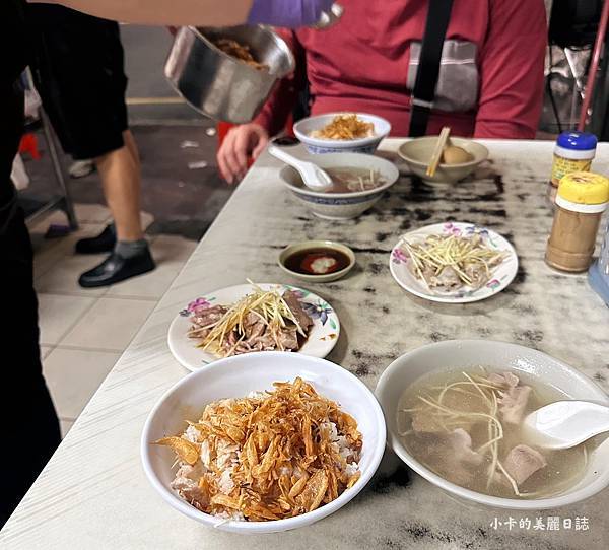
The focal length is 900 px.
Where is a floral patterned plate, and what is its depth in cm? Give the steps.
Location: (232, 294)
Endpoints: (167, 335), (336, 317)
Apparent size = √((336 − 167)² + (335 − 317)²) = 170 px
Actual size ≈ 14.8 cm
Depth = focal length × actual size / apparent size = 900 × 14.8 / 170 = 78.4 cm
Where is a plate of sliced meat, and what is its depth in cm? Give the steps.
Location: (253, 324)
Endpoints: (170, 332), (336, 316)
Apparent size = √((336 − 170)² + (332 − 316)²) = 167 px
Actual size ≈ 14.6 cm
Depth = focal length × actual size / apparent size = 900 × 14.6 / 167 = 78.7 cm
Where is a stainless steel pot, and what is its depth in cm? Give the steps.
Location: (226, 72)
Endpoints: (164, 71), (293, 68)
Apparent size = √((293 − 164)² + (71 − 68)²) = 129 px
Actual size ≈ 14.3 cm
Depth = focal length × actual size / apparent size = 900 × 14.3 / 129 = 99.8 cm
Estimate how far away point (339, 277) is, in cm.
88.2
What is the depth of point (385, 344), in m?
0.797
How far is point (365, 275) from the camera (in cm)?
89.5
